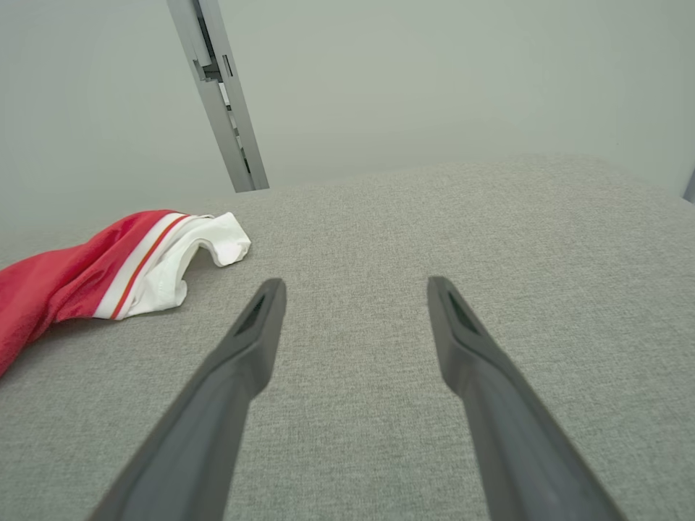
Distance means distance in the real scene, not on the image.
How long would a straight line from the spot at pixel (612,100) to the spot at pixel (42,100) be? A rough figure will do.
109 cm
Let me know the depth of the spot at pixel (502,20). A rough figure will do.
59 cm
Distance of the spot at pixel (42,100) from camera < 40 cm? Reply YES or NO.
NO
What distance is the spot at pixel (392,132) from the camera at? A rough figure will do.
70 cm
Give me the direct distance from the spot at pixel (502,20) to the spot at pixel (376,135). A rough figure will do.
28 cm
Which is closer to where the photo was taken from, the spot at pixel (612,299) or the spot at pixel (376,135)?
The spot at pixel (612,299)
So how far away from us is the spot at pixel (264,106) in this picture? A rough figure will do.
67 cm
